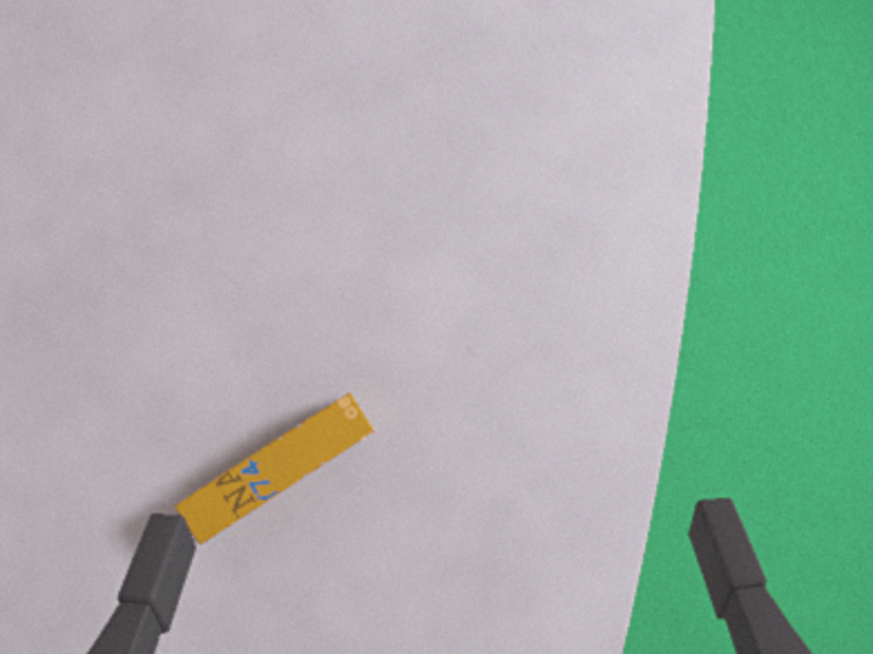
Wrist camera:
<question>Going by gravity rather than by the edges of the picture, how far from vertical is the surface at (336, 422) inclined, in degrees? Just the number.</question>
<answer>90</answer>
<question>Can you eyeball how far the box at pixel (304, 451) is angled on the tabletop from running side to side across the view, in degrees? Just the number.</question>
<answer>33</answer>
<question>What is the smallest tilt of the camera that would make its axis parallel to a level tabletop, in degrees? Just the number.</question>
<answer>76</answer>
